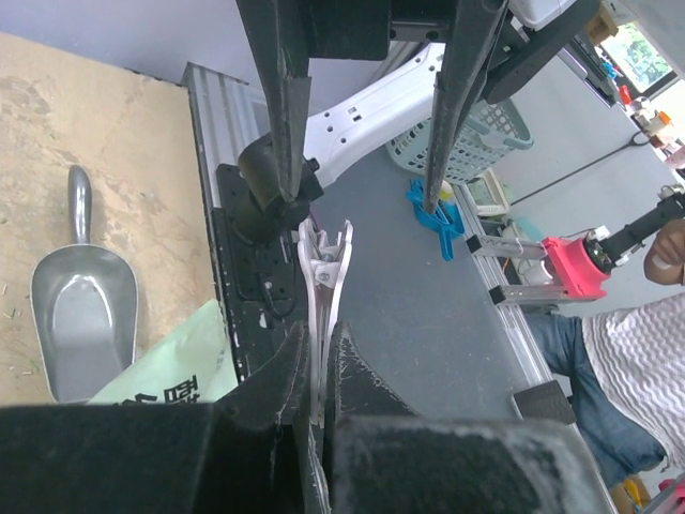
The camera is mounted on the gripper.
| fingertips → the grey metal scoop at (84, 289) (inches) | 13.2 |
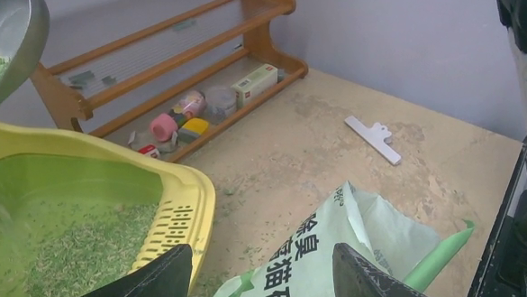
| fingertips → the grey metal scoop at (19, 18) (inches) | 12.0 |
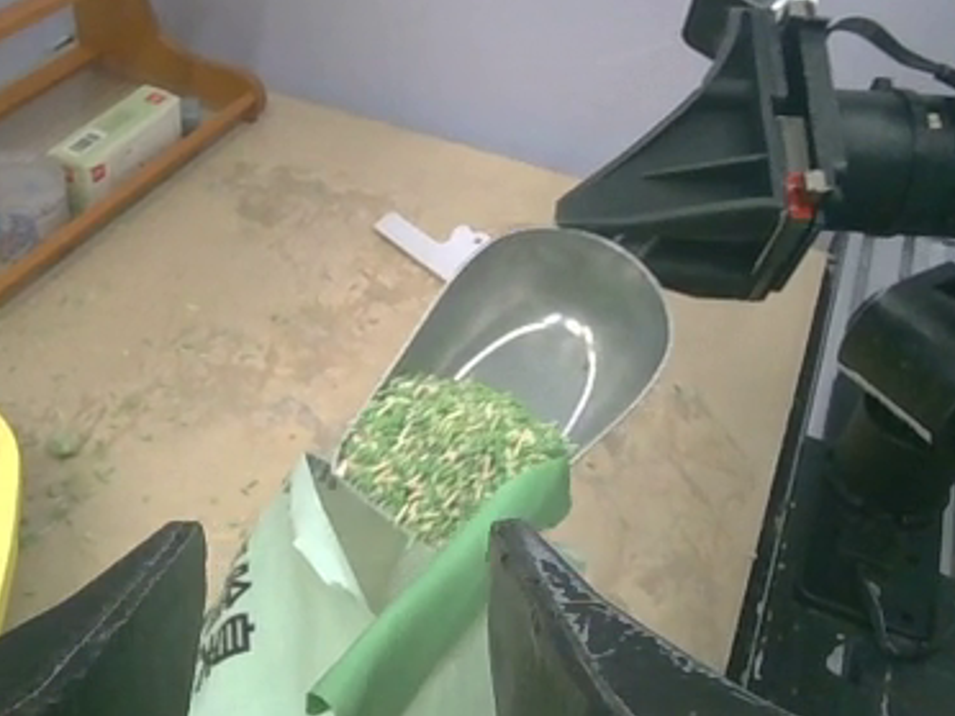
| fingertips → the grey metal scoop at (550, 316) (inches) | 9.7 |
